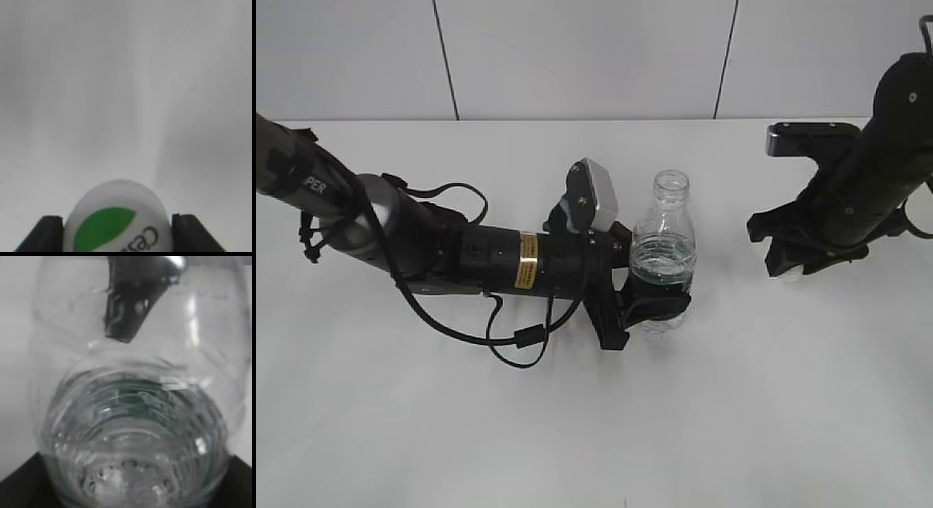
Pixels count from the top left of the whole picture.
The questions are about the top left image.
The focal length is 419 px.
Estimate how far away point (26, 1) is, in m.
0.150
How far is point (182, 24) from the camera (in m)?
0.146
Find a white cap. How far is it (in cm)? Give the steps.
Location: (117, 240)
Edge pixels: (63, 242), (172, 242)
Apparent size = 172 - 63 = 109 px
Actual size ≈ 2.8 cm
Distance from the camera = focal length × actual size / apparent size = 419 × 2.8 / 109 = 10.8 cm
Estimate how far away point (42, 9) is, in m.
0.149
